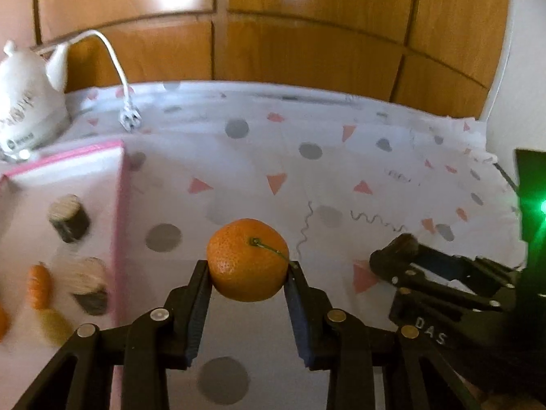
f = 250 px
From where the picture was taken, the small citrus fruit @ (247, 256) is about 4.0 in away.
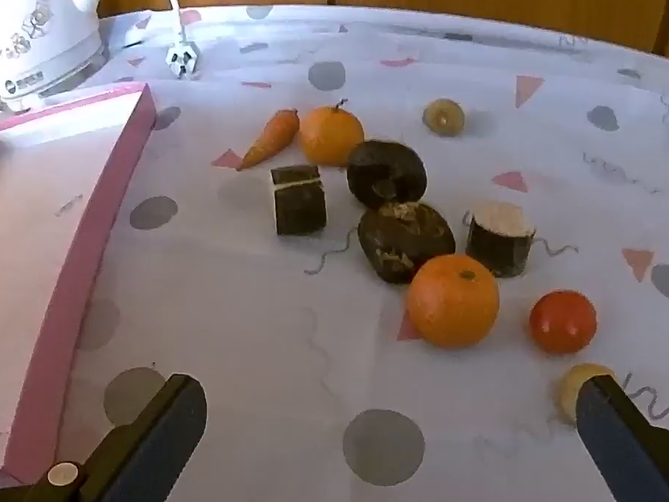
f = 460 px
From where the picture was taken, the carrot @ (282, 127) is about 11.5 in away.
